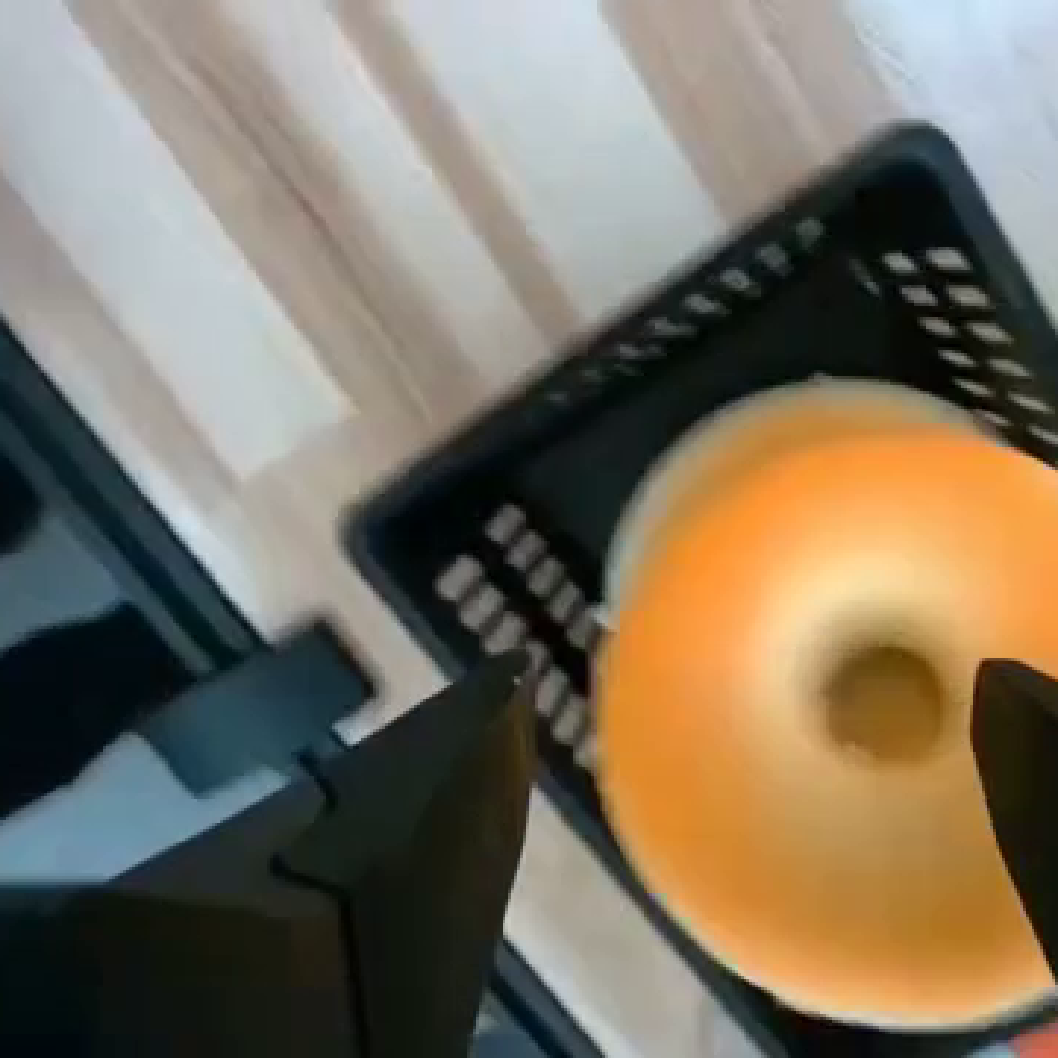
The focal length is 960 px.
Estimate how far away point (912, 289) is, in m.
0.170
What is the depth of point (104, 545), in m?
0.219
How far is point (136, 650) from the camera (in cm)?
22.8
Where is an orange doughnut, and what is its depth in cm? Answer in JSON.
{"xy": [889, 721], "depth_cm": 12.0}
